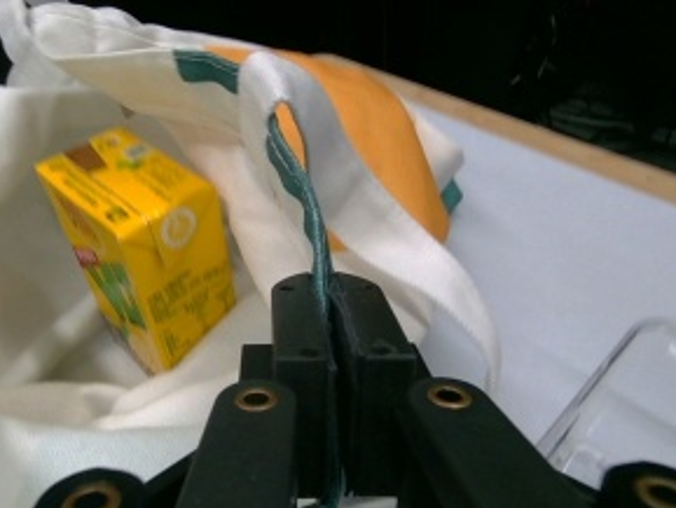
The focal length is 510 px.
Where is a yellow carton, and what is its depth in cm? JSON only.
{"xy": [141, 265], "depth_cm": 17.4}
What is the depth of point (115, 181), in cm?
17.9
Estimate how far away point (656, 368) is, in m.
0.23
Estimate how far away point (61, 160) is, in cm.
19.3
